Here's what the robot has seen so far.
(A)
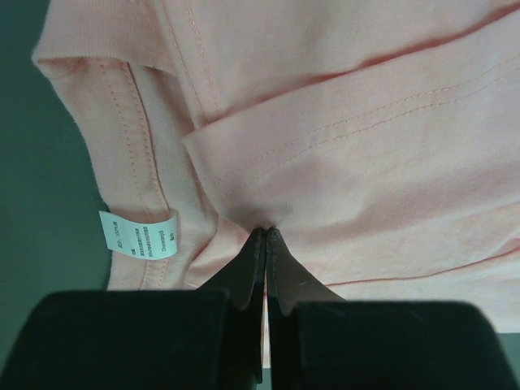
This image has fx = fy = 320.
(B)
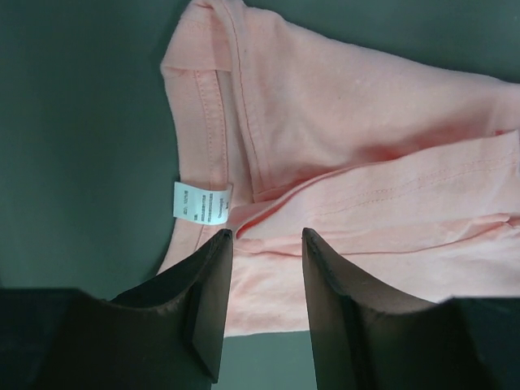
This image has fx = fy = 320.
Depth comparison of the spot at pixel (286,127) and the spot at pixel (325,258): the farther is the spot at pixel (286,127).
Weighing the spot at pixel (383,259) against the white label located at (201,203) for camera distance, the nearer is the white label located at (201,203).
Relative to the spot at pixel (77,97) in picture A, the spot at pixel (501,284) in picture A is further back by 3.4 inches.
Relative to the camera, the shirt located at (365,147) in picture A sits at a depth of 5.4 inches.
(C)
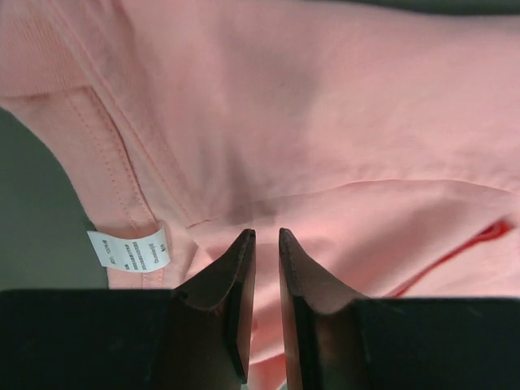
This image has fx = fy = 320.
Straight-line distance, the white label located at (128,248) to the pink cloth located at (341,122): 4.3 inches.
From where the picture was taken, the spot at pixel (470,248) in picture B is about 10.1 inches away.
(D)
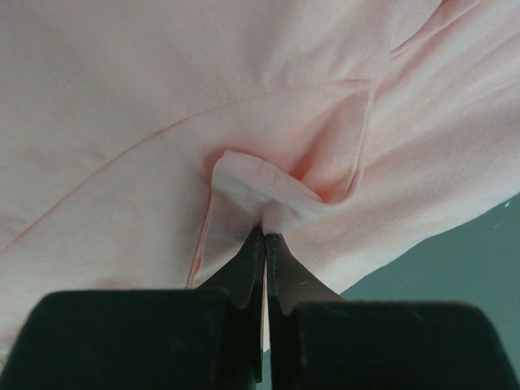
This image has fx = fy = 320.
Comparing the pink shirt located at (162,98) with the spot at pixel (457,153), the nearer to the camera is the pink shirt located at (162,98).
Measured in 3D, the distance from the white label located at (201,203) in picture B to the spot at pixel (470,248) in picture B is 8.7 inches.
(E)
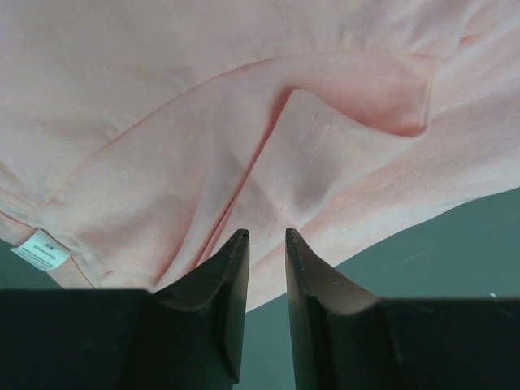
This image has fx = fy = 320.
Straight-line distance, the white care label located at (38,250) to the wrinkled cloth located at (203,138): 5.3 inches.
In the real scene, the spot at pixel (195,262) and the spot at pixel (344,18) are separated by 5.9 inches, point to point.
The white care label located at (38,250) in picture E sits 7.8 inches from the camera.
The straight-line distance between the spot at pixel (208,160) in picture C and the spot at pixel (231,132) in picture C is 0.6 inches.
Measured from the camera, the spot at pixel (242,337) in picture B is 10.3 inches away.
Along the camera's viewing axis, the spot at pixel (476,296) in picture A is 8.1 inches out.
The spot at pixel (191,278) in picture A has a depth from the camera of 6.6 inches.
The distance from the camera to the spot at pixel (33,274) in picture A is 6.2 inches.
